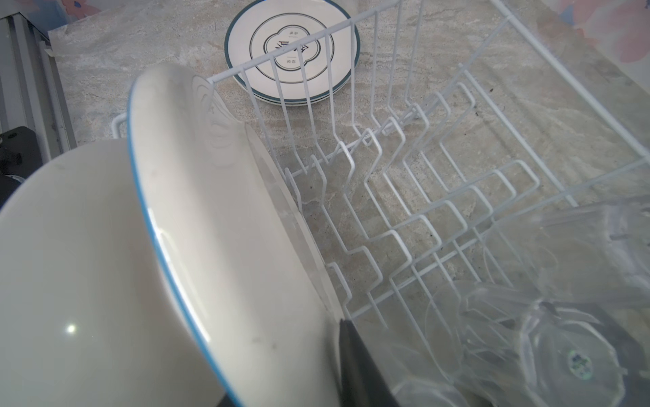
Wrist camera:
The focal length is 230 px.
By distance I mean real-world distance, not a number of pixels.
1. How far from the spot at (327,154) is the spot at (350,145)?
around 31 mm
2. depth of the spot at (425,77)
around 320 mm
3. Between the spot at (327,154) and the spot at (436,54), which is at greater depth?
the spot at (436,54)
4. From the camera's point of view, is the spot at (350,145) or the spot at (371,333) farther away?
the spot at (350,145)
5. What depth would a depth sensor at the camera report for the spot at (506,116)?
around 302 mm
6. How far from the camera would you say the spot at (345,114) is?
around 301 mm
